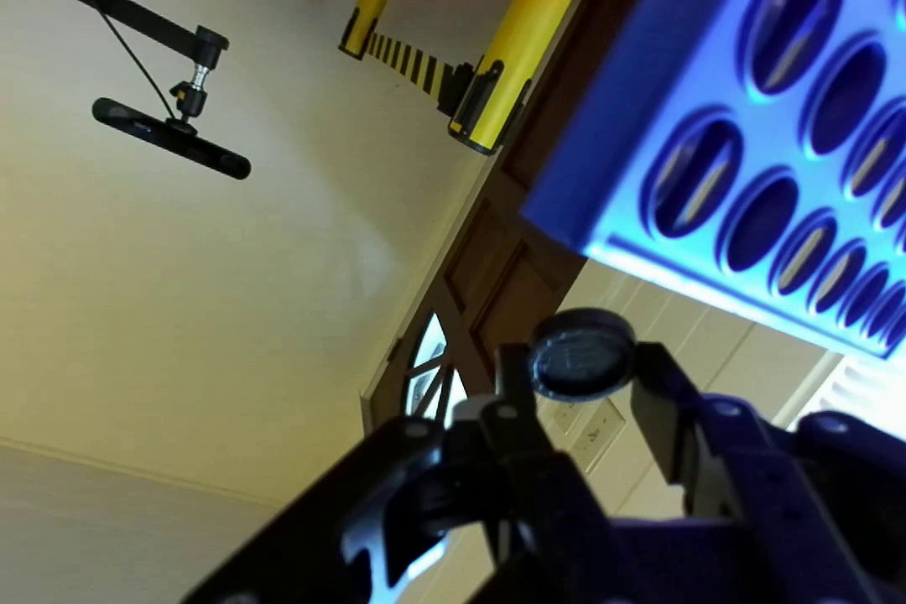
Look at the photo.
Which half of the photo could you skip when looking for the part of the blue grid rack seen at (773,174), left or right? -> left
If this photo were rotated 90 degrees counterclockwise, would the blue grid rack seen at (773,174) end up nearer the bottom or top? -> top
